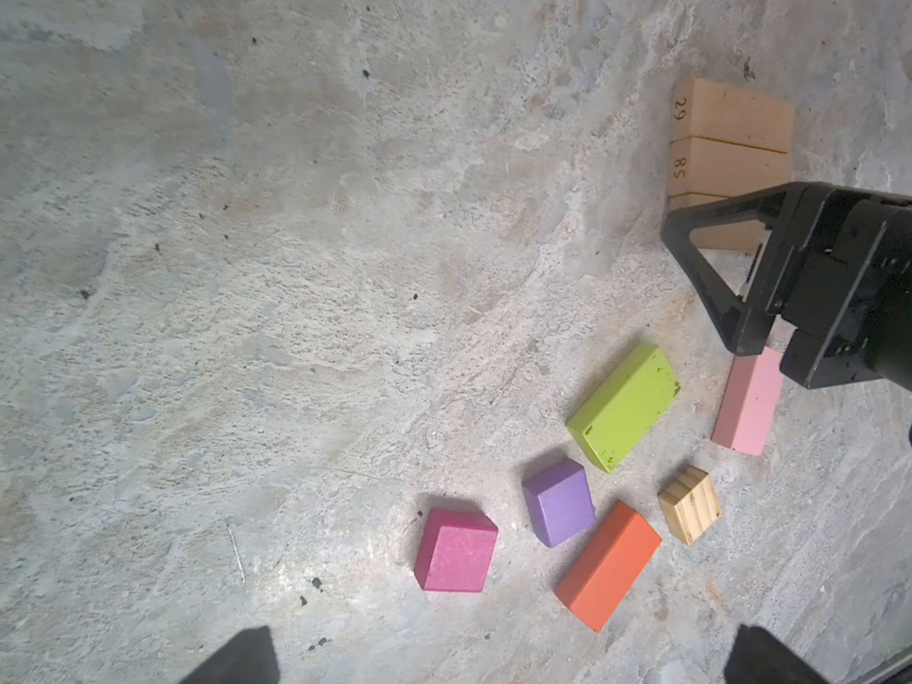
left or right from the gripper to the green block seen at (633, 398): Right
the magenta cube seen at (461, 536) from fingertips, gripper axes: 0.016 m to the left, then 0.072 m down, then 0.105 m forward
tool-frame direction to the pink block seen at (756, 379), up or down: Down
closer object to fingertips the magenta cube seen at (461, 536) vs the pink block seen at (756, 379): The magenta cube
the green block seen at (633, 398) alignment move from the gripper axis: 0.069 m to the right, then 0.037 m down
